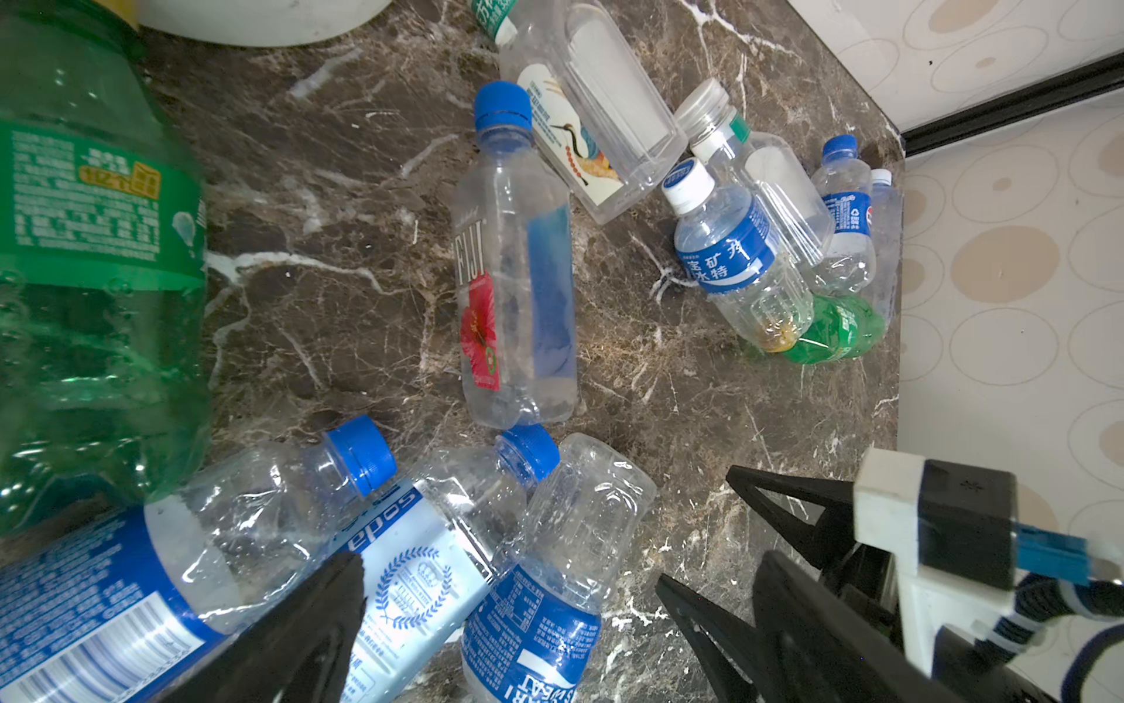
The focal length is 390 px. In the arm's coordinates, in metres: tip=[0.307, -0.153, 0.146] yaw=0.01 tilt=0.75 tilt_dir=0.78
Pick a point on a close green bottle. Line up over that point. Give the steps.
Close green bottle: pixel (91, 273)
Going straight down, the gripper lands at: (436, 484)
Gap right in the image ~ -0.099 m
Gap up in the image ~ 0.073 m
Image right, in the arm's axes = (cos(yaw), sin(yaw)) = (cos(0.01), sin(0.01)) = (1.000, 0.010)
Image up, in the arm's axes = (-sin(yaw), cos(yaw)) = (-0.010, 1.000)
Move = gap right * image right + gap up * image up = -0.099 * (1.000, 0.010) + 0.073 * (-0.010, 1.000) = (-0.100, 0.072) m
New position = tip + move = (0.307, -0.153) + (-0.100, 0.072) = (0.207, -0.081) m
Distance to move = sqrt((-0.100)**2 + 0.072**2) = 0.123 m
Lined up already (within 0.02 m)? 0.123 >= 0.02, so no
